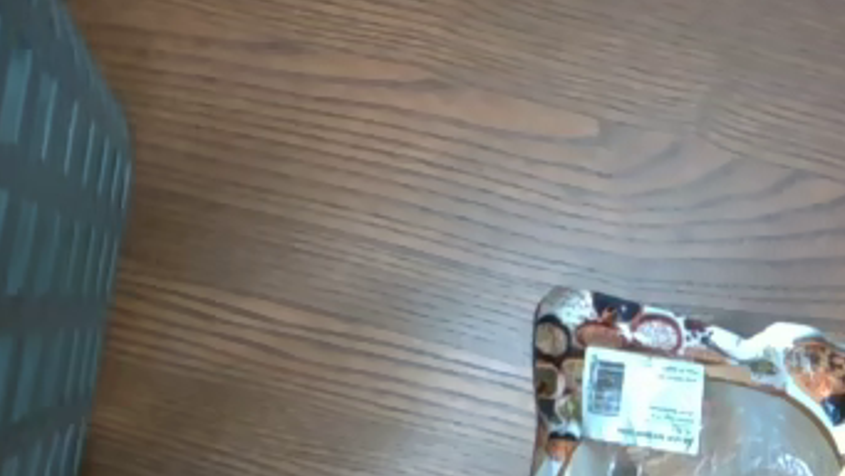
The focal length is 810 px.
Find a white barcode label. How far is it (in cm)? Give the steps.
Pixel: (640, 390)
Opposite edges: (582, 391), (700, 409)
Size in the image = sqrt((700 - 582)**2 + (409 - 391)**2) = 119 px
True size ~ 4.8 cm
Distance from the camera = focal length * true size / size in the image = 810 * 4.8 / 119 = 32.7 cm
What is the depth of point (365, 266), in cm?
37.9
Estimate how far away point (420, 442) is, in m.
0.37
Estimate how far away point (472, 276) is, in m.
0.38
